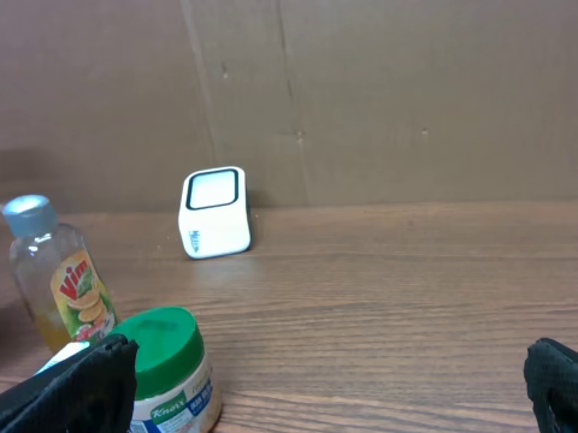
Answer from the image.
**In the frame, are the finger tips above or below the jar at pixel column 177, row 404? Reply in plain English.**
In the frame, the finger tips are above the jar at pixel column 177, row 404.

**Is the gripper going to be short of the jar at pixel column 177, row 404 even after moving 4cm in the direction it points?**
Yes

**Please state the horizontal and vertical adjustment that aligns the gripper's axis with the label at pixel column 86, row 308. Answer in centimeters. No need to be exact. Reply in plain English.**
The alignment correction needed for the label at pixel column 86, row 308 in gripper coordinates is 22cm to the left and 14cm down.

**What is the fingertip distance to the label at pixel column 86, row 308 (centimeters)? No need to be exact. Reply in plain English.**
Around 33cm to the label at pixel column 86, row 308.

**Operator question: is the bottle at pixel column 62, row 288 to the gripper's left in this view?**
Yes

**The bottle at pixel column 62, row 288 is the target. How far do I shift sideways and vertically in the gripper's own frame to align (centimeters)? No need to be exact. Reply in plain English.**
The gripper should go 23cm to the left and 12cm down.

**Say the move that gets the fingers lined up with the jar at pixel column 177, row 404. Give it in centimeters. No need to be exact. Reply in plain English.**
Correction is 11cm to the left and 15cm down.

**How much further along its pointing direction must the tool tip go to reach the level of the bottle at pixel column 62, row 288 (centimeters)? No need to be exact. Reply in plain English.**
Around 19cm to go.

